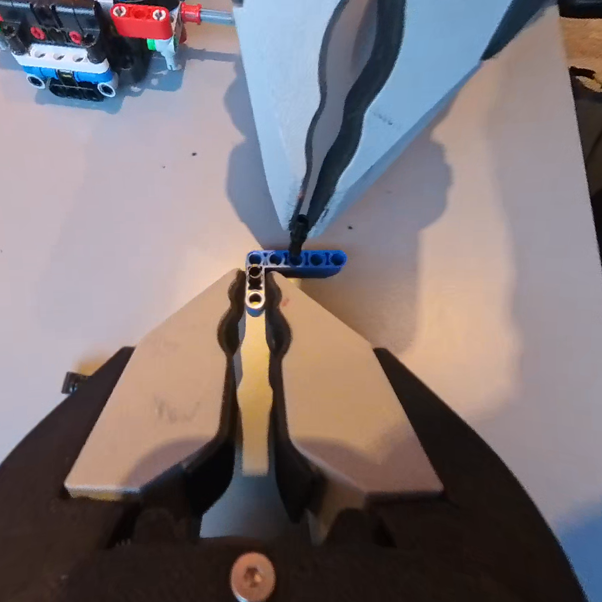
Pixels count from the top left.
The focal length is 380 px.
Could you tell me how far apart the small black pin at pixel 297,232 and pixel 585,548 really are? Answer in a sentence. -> From the small black pin at pixel 297,232 to pixel 585,548 it is 147 millimetres.
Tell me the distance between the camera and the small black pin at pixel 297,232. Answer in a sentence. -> The small black pin at pixel 297,232 appears at a camera distance of 134 millimetres.
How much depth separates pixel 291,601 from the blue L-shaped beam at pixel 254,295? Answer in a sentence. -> Behind pixel 291,601, at a greater camera distance, sits the blue L-shaped beam at pixel 254,295, by 98 millimetres.
